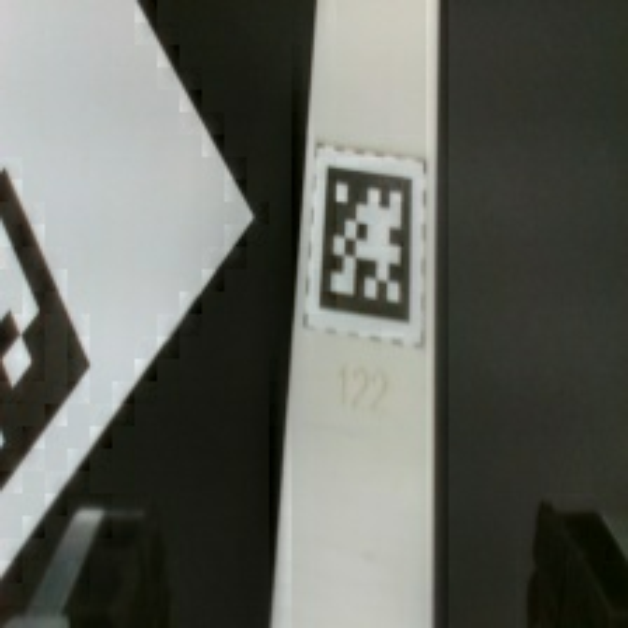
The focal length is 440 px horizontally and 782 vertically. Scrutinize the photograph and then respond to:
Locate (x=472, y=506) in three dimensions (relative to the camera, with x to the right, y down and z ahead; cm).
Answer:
(4.2, 3.0, 12.0)

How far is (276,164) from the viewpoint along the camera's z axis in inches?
5.48

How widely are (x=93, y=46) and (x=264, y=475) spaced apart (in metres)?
0.099

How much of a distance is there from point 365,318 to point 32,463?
3.70 inches

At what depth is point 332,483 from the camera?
0.096 m

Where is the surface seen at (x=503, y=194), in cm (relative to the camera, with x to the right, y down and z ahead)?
(5.7, -2.0, 13.8)

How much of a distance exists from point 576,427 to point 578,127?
0.056 metres

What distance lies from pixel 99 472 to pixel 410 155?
0.315 ft

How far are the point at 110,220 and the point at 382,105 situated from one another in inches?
3.30

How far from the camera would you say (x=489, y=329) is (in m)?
0.129

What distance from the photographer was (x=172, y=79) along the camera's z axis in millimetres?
145

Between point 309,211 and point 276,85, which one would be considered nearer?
point 309,211

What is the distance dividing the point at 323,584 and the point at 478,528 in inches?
1.94

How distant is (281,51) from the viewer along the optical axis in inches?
5.80

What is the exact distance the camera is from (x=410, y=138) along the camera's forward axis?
114mm

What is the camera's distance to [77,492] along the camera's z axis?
120 mm

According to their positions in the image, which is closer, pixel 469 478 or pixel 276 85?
pixel 469 478

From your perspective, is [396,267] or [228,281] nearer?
[396,267]

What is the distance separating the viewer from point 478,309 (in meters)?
0.130

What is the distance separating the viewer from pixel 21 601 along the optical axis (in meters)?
0.115

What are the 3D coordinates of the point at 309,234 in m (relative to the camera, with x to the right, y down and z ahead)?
(-0.002, -0.010, 0.108)
